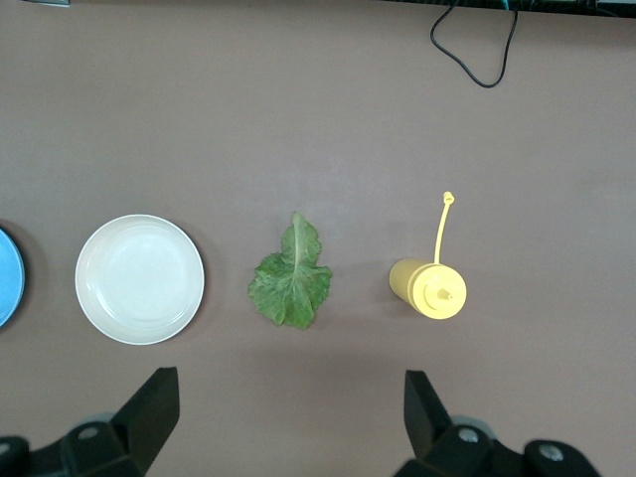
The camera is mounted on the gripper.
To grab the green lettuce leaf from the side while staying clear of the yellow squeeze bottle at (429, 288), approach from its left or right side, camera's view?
Left.
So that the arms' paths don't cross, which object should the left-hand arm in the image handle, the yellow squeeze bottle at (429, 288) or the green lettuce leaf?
The green lettuce leaf.
